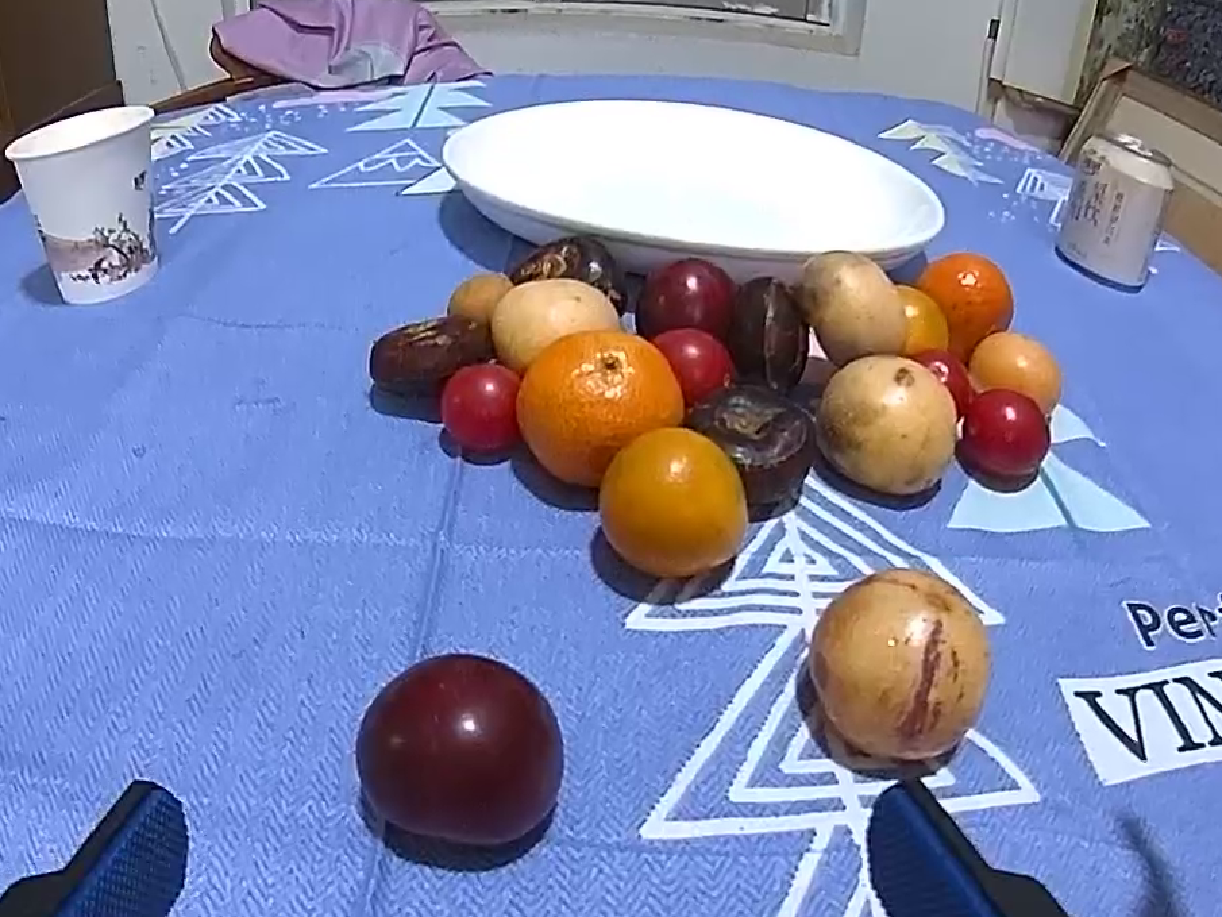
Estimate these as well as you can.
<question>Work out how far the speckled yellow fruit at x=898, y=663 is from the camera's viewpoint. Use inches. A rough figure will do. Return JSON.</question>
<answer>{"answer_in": 6}</answer>
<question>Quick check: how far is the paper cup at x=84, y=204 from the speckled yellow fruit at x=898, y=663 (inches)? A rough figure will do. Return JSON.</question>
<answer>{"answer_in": 14}</answer>
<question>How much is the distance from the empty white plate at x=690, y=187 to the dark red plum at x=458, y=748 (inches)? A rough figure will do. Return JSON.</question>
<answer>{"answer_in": 15}</answer>
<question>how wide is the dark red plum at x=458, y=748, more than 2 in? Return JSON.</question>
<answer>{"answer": false}</answer>
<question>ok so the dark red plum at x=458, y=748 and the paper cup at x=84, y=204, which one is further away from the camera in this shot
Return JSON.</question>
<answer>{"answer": "paper cup"}</answer>
